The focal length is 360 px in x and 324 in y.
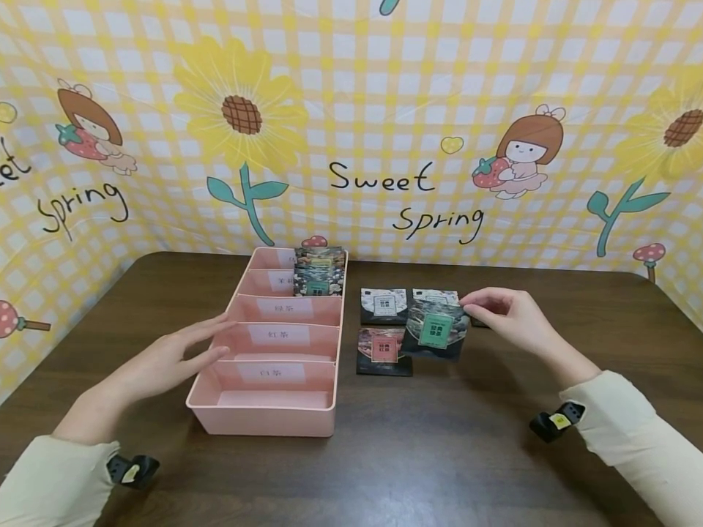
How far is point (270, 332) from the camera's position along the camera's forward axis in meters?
0.488

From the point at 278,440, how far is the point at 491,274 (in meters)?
0.520

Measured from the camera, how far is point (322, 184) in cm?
55.6

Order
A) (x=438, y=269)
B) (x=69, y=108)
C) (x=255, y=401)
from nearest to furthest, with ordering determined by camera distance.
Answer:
(x=255, y=401), (x=69, y=108), (x=438, y=269)

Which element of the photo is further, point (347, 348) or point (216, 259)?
point (216, 259)

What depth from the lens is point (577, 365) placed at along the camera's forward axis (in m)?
0.365

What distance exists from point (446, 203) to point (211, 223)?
0.405m

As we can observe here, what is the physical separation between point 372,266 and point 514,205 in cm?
29.2

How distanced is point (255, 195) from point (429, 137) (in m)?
0.301

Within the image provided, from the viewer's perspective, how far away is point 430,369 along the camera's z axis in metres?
0.507

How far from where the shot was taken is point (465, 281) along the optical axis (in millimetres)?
677

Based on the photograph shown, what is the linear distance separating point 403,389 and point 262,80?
476 millimetres

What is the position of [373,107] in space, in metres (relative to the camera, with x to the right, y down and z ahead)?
(0.029, -0.221, 0.455)

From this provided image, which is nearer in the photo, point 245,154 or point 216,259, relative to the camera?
point 245,154

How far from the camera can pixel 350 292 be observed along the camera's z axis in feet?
2.072

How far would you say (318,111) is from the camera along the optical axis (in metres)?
0.465

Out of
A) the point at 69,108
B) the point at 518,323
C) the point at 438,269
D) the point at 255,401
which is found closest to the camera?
the point at 518,323

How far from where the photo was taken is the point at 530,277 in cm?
71.6

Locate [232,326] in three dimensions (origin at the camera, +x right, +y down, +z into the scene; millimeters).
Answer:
(-151, 90, 462)

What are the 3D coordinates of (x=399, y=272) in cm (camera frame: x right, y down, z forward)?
(9.4, 2.0, 69.0)

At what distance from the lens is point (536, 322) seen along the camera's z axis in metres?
0.396

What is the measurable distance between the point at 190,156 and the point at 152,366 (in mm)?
352

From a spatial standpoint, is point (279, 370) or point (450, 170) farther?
point (450, 170)
